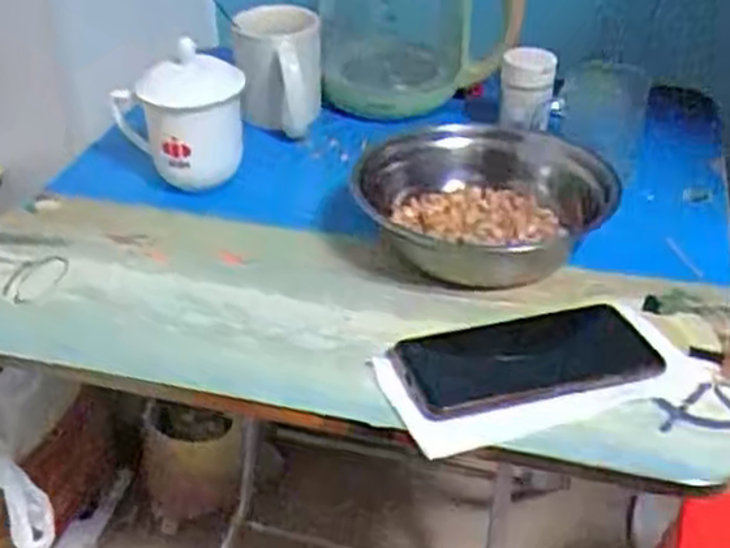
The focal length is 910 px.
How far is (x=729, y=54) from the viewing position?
88.0 cm

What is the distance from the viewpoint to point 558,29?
922 millimetres

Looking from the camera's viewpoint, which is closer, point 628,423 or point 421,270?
point 628,423

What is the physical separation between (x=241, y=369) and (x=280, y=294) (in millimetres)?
87

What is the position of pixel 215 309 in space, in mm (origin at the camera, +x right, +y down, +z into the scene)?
(-109, 26, 663)

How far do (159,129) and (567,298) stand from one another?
0.357 meters

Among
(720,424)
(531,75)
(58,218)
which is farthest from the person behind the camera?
(531,75)

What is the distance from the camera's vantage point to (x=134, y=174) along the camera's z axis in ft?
2.638

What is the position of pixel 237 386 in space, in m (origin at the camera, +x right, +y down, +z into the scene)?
(-0.083, 0.074, 0.594)

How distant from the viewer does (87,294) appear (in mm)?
668

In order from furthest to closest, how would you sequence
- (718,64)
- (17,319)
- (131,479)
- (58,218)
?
(131,479)
(718,64)
(58,218)
(17,319)

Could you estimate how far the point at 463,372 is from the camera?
600 millimetres

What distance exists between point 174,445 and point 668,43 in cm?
67.7

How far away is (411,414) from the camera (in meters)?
0.569

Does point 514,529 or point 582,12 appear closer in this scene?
point 582,12

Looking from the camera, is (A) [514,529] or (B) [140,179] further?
(A) [514,529]

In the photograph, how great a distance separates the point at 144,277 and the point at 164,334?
71 mm

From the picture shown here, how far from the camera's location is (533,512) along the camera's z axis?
113.4 centimetres

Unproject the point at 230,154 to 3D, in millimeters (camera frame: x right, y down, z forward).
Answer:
(-109, -96, 735)

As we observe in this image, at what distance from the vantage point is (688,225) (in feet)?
2.768

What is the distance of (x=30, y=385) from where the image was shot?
0.874 m

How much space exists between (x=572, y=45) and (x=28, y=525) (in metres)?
0.712

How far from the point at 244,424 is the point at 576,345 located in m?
0.501
